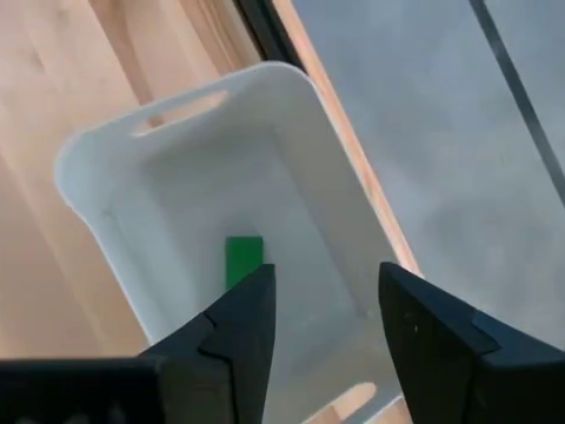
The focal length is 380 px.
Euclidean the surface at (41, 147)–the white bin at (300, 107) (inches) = 6.5
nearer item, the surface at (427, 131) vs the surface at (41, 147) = surface at (41, 147)
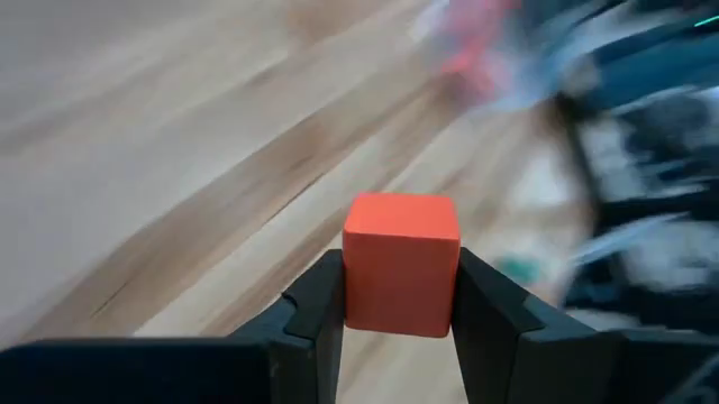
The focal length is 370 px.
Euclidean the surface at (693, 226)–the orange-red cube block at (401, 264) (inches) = 26.2
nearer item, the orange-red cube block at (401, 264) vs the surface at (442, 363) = orange-red cube block at (401, 264)
